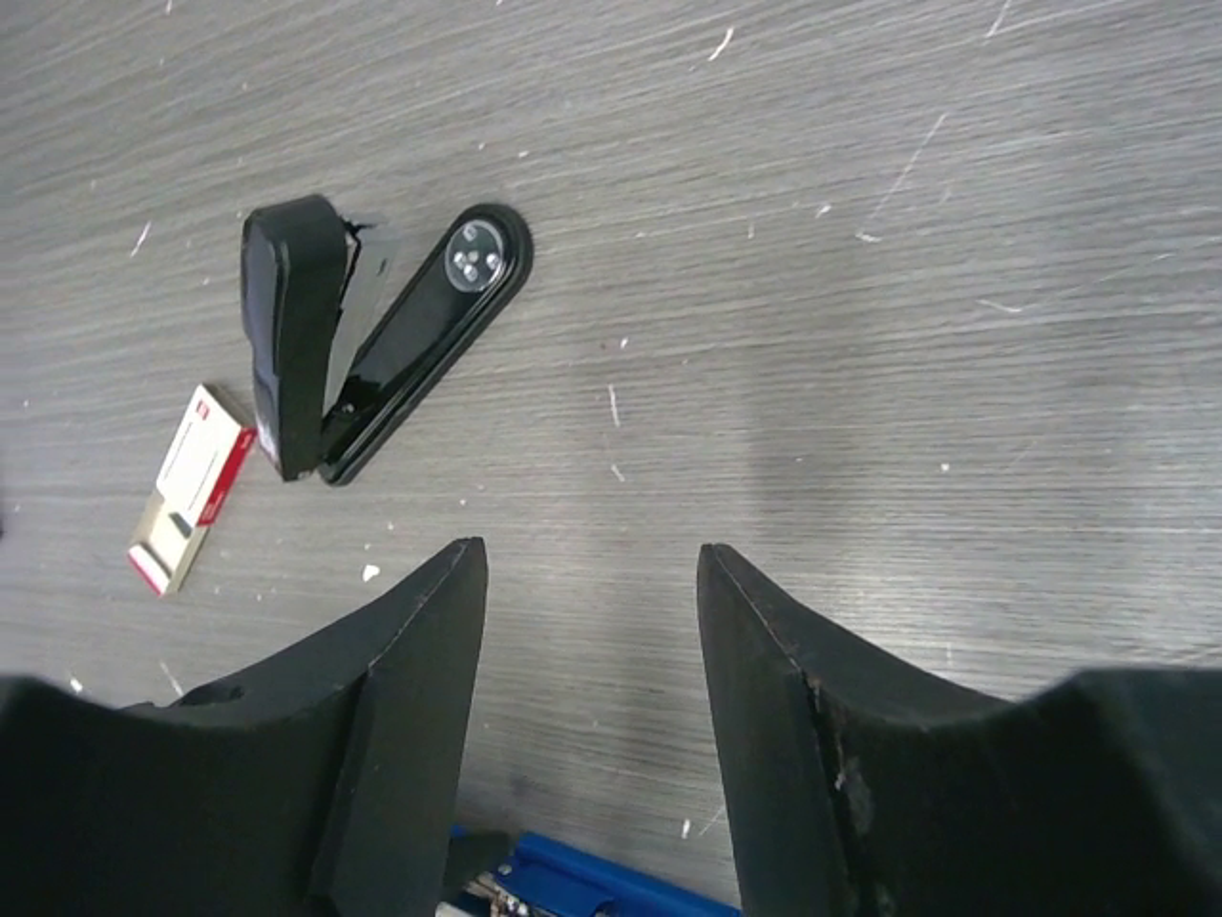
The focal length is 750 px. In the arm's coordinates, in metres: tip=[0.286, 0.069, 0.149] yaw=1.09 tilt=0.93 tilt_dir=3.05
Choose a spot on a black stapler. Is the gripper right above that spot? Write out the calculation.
Black stapler: at (337, 383)
Going straight down, the gripper lands at: (767, 504)
Offset right in the image ≈ -0.166 m
Offset up in the image ≈ 0.046 m
Image right, in the arm's axes = (cos(yaw), sin(yaw)) = (cos(1.09), sin(1.09)) = (0.462, 0.887)
Image up, in the arm's axes = (-sin(yaw), cos(yaw)) = (-0.887, 0.462)
Move = offset right · image right + offset up · image up = -0.166 · (0.462, 0.887) + 0.046 · (-0.887, 0.462) = (-0.117, -0.126) m
Target = tip + move = (0.286, 0.069) + (-0.117, -0.126) = (0.169, -0.057) m
Distance to move = √((-0.117)² + (-0.126)²) = 0.172 m
Lined up (within 0.02 m)? 0.172 ≥ 0.02, so no
